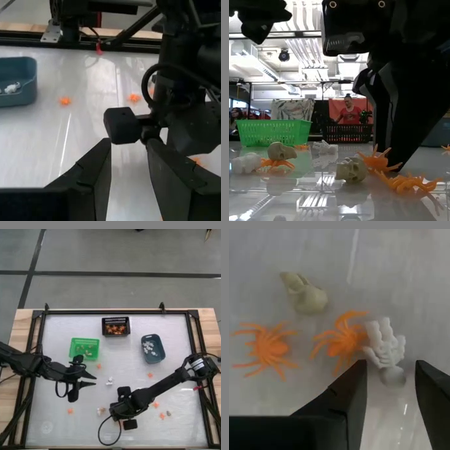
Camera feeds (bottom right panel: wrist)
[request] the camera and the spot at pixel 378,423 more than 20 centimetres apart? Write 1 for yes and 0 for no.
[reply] 0
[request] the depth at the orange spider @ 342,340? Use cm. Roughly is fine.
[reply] 11 centimetres
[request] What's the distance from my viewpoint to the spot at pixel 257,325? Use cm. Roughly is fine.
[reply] 12 centimetres
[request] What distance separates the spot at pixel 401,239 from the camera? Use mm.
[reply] 106 millimetres
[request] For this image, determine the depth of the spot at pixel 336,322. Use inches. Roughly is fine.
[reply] 5 inches
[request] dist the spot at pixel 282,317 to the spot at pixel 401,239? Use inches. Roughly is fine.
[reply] 3 inches
